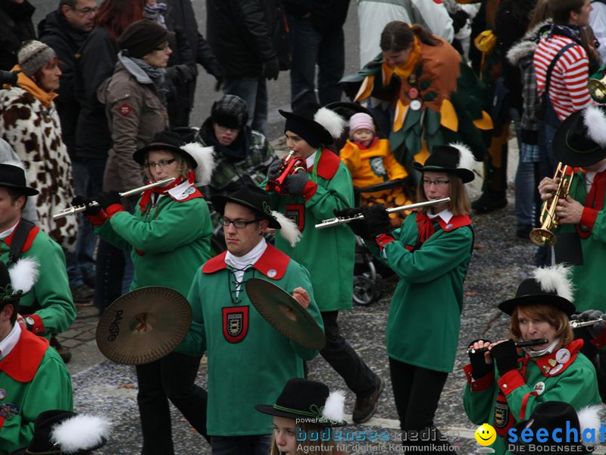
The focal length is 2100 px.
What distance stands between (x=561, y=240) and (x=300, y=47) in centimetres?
1203

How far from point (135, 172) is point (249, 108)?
5627 mm

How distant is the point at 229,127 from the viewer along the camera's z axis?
15603mm

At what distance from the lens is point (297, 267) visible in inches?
440

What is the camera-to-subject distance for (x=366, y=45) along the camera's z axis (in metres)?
22.2

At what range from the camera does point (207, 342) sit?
11.2 meters

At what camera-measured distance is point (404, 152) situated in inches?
740

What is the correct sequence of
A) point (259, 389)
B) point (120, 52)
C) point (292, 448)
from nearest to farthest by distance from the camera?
point (292, 448), point (259, 389), point (120, 52)

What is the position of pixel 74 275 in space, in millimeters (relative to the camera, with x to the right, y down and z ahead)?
(-2027, 427, 18679)

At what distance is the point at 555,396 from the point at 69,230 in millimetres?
7800

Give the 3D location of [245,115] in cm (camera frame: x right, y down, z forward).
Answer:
(-43, -84, 1574)

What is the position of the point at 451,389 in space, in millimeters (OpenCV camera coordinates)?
(1068, 1160, 15083)

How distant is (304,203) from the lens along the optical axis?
14.4m

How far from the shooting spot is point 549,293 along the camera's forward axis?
10246 mm

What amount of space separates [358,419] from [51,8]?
51.5ft

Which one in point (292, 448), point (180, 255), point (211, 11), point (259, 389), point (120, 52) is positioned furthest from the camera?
point (211, 11)

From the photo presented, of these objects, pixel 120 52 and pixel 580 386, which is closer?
pixel 580 386

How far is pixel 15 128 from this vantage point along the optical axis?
16.1 m

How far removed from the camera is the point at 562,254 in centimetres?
1285

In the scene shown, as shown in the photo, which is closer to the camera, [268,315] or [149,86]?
[268,315]

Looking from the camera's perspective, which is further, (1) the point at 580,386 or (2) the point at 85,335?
(2) the point at 85,335

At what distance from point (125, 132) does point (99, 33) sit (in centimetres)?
164

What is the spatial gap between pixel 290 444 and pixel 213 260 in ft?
7.58
